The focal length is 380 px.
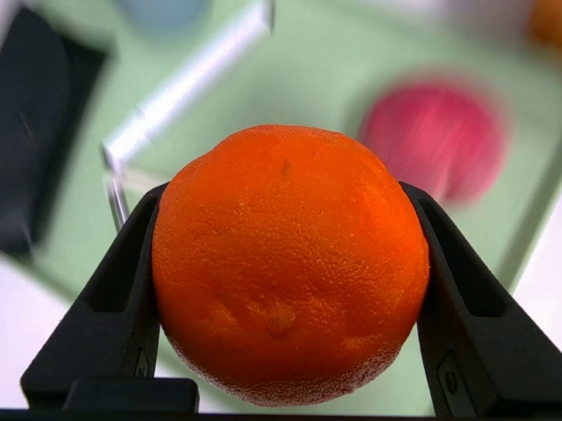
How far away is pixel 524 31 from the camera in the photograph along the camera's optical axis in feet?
0.872

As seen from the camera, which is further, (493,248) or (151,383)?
(493,248)

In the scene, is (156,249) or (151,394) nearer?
(151,394)

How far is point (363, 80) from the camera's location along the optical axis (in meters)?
0.266

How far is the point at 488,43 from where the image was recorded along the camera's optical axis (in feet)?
0.875

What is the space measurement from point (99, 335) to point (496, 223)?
0.235 meters

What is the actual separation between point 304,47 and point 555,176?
0.592ft

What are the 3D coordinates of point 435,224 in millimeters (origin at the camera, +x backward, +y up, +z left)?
(-110, -4, -42)

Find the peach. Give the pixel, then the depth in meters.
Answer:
(432, 137), 0.191 meters

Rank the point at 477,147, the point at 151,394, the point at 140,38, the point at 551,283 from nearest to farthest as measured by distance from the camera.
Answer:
the point at 151,394 → the point at 477,147 → the point at 551,283 → the point at 140,38

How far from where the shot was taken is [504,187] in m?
0.244

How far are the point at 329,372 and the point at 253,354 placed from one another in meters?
0.017

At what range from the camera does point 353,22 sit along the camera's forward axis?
10.80 inches

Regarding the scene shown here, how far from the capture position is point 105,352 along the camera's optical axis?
0.070 meters

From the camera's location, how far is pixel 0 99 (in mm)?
232

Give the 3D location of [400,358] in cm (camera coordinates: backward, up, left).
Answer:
(-22.4, -8.5, -6.8)

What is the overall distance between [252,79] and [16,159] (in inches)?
6.50

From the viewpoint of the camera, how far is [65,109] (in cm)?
24.3
